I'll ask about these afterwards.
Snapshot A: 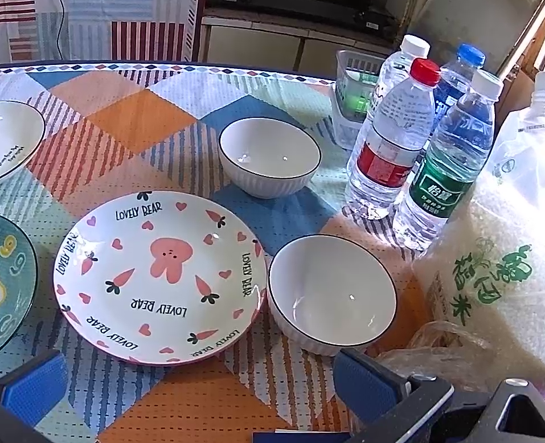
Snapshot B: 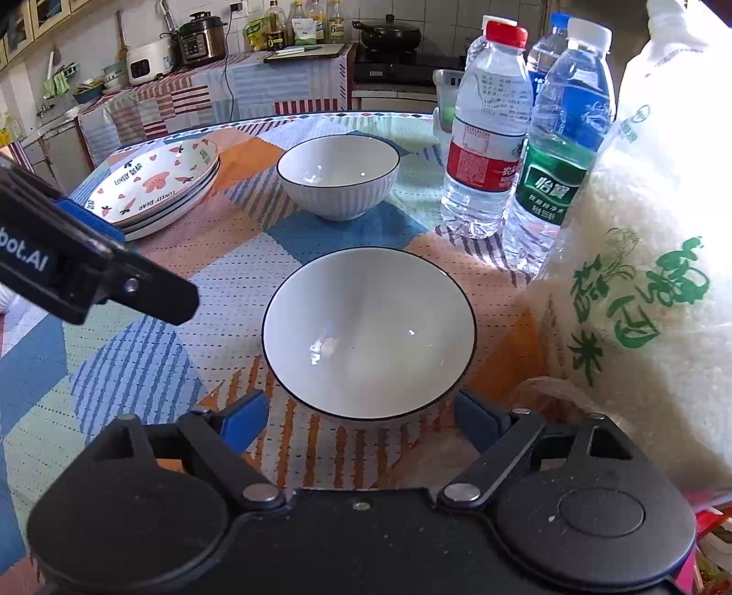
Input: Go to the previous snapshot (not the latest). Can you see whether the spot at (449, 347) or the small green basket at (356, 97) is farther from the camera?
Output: The small green basket at (356, 97).
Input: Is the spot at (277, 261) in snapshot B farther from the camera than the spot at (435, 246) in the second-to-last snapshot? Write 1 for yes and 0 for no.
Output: 0
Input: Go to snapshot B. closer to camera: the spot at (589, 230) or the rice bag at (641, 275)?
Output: The rice bag at (641, 275).
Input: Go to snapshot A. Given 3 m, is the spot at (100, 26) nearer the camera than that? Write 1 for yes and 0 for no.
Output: 1
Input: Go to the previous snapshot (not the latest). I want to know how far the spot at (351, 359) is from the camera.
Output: About 0.119 m.
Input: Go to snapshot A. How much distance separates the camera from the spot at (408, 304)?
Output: About 0.444 m.
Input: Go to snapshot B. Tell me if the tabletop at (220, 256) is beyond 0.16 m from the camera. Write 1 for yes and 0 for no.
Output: 1
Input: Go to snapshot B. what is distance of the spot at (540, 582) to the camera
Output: About 0.034 m.
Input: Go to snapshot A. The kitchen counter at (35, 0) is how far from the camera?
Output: About 1.131 m.
